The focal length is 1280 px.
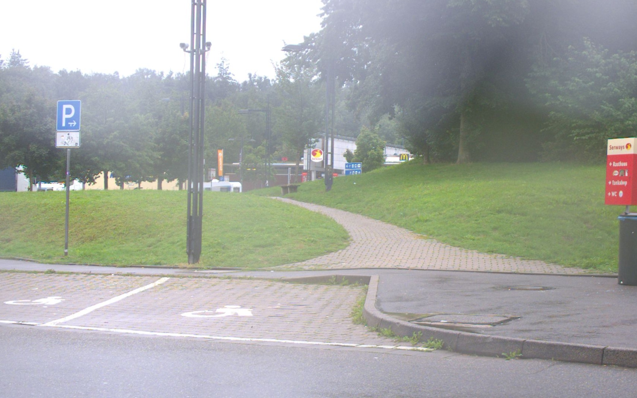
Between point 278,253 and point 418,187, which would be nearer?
point 278,253

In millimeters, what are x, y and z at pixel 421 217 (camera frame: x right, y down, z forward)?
(2562, 450, 32025)

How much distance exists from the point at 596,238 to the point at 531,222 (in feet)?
4.99

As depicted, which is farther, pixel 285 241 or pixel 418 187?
pixel 418 187

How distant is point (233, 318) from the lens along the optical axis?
1528 centimetres

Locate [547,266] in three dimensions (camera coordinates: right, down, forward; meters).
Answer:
(3.70, 1.07, 20.73)

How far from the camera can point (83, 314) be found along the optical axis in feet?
52.4

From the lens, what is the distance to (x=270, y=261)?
75.5ft

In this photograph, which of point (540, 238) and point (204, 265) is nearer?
point (204, 265)

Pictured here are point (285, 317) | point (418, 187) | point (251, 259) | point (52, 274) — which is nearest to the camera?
point (285, 317)

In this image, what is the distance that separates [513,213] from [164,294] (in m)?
12.6

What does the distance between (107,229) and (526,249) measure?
32.0 ft

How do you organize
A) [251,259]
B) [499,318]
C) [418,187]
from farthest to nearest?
[418,187] → [251,259] → [499,318]

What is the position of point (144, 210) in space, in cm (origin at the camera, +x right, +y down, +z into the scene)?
(-397, 25, 2912)

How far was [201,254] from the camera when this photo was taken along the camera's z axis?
23176 mm

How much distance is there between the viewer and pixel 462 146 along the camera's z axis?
165 feet

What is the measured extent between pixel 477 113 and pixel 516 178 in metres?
7.38

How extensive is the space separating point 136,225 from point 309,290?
1029 cm

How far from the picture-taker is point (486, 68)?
4578cm

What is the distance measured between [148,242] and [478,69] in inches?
886

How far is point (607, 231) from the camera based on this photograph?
2782 centimetres

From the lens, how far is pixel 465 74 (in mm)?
48253

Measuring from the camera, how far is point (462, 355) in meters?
11.9
